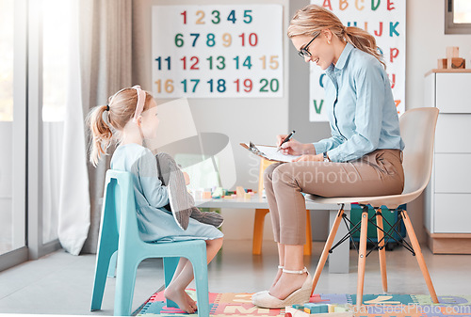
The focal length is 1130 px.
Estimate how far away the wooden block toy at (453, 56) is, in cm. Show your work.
Edge pixels: (437, 60), (465, 60)
Physical size ≈ 14.7 cm
Size in the image = 465 - 437 = 28 px
Depth = focal length · physical size / size in the image = 1130 · 14.7 / 28 = 593.2 cm
